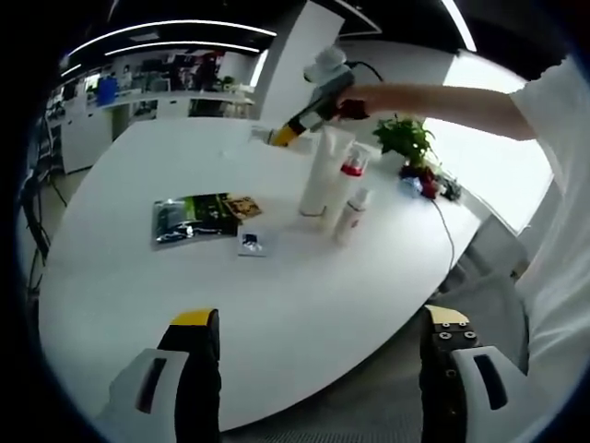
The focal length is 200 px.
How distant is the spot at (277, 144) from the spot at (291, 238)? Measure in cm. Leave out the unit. 16.8
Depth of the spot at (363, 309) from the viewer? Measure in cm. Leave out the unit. 25.9
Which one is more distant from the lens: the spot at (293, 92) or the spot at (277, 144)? spot at (293, 92)
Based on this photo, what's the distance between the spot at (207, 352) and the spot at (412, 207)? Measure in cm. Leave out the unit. 77.1
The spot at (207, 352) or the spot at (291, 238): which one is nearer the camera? spot at (207, 352)
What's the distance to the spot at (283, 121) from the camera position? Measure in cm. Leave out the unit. 256.7
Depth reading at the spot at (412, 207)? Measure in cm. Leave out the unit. 69.0
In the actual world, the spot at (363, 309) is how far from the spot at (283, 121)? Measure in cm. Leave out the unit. 290.9
